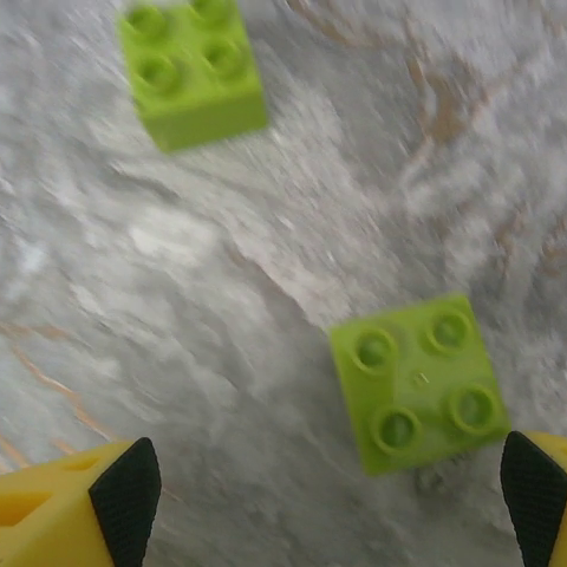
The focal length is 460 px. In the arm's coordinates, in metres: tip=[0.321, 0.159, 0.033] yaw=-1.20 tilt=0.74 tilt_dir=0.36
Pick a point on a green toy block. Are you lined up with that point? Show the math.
Green toy block: pixel (412, 365)
Going straight down, the gripper lands at: (328, 453)
Gap right in the picture ≈ 0.018 m
Gap up in the picture ≈ 0.018 m
Picture right, in the arm's axes = (cos(yaw), sin(yaw)) = (cos(-1.20), sin(-1.20)) = (0.362, -0.932)
Picture up, in the arm's axes = (-sin(yaw), cos(yaw)) = (0.932, 0.362)
Move = gap right · picture right + gap up · picture up = 0.018 · (0.362, -0.932) + 0.018 · (0.932, 0.362) = (0.023, -0.010) m
Goal = tip + move = (0.321, 0.159) + (0.023, -0.010) = (0.344, 0.149) m
Length of the move = √(0.023² + (-0.010)²) = 0.025 m
Lined up (within 0.02 m)? 0.025 ≥ 0.02, so no
